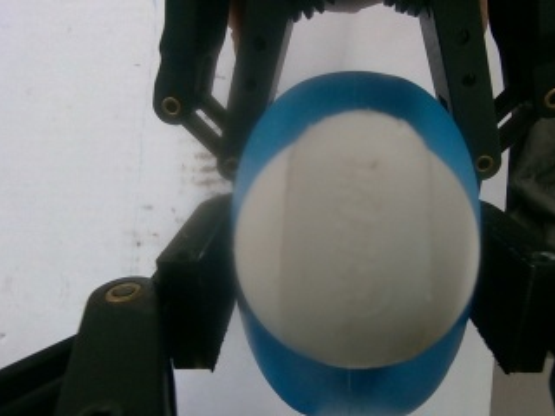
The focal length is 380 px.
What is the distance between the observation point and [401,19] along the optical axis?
29.9cm

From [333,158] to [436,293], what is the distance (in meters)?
0.031

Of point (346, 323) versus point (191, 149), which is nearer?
point (346, 323)

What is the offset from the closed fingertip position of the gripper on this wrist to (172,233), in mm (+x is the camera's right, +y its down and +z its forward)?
(-105, 14, 211)

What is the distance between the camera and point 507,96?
0.096 metres

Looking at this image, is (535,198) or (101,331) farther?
(535,198)

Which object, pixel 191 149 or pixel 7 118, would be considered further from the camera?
pixel 7 118

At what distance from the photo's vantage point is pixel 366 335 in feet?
0.219

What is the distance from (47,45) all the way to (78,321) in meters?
0.248

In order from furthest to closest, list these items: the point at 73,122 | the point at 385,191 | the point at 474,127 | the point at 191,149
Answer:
the point at 73,122
the point at 191,149
the point at 474,127
the point at 385,191

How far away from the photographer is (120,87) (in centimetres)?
33.9

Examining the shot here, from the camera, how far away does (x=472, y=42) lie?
0.269 feet

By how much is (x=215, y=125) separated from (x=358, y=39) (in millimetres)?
237

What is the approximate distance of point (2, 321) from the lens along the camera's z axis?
0.347 metres

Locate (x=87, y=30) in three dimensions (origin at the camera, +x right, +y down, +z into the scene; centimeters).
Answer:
(-16.9, -15.9, 34.8)

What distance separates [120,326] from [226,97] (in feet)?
0.919

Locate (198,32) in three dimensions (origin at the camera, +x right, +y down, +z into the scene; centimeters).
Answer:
(-1.8, -4.1, 8.9)

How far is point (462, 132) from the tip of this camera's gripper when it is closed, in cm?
4.4

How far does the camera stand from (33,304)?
343 mm

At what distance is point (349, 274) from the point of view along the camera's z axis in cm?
6.5

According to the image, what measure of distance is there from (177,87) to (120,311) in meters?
0.049

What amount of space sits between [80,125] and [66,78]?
0.045 metres

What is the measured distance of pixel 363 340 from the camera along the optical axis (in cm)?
6.7

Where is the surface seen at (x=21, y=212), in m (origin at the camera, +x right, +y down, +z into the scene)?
(-0.226, 0.004, 0.350)

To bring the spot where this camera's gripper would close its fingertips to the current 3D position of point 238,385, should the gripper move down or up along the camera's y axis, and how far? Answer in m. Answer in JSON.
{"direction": "down", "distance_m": 0.136}

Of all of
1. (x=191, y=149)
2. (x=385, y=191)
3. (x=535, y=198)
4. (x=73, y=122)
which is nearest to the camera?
(x=385, y=191)

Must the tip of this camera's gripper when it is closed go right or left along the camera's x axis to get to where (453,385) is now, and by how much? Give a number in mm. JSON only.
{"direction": "right", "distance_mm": 117}
